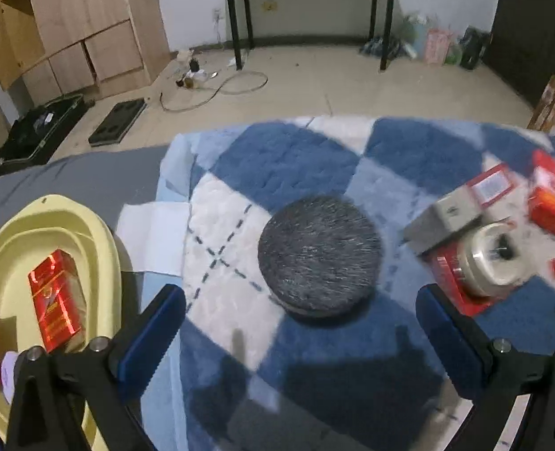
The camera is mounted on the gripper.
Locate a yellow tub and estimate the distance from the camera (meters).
(x=94, y=236), 0.185 metres
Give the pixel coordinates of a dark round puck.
(x=319, y=255)
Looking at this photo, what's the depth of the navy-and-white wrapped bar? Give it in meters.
I can't answer that: there isn't a navy-and-white wrapped bar in the photo.
